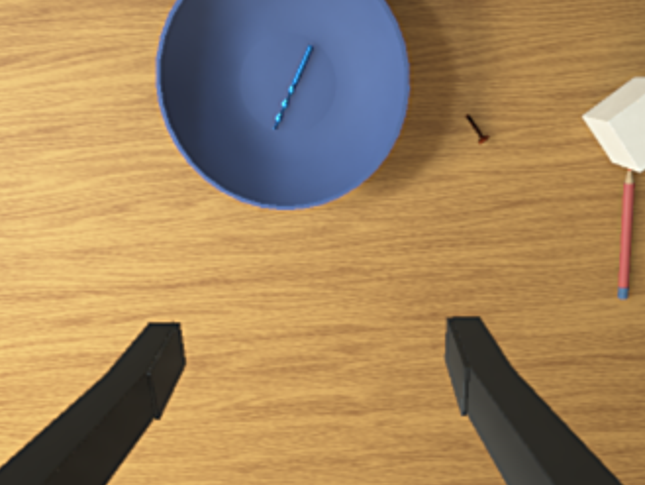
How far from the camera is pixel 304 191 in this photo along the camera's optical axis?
0.43m

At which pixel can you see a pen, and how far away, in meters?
(626, 236), 0.457 meters

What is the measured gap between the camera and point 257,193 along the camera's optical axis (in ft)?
1.41

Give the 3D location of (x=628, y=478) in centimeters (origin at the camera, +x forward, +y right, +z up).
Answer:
(53.6, 29.6, -22.7)

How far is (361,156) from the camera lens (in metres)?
0.42

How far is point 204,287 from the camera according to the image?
493 mm

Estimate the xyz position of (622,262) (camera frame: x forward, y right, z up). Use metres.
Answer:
(0.465, 0.249, -0.016)

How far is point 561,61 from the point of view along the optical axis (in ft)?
1.40

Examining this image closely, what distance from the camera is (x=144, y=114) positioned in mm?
451

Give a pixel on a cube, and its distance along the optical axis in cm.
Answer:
(640, 122), 39.3 cm

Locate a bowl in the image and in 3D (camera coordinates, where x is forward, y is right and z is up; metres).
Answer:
[255,63], at (0.432, -0.050, 0.135)

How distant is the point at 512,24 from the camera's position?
42.0 centimetres

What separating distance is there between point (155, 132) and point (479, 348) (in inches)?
15.23

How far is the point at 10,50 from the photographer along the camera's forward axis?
0.44 meters
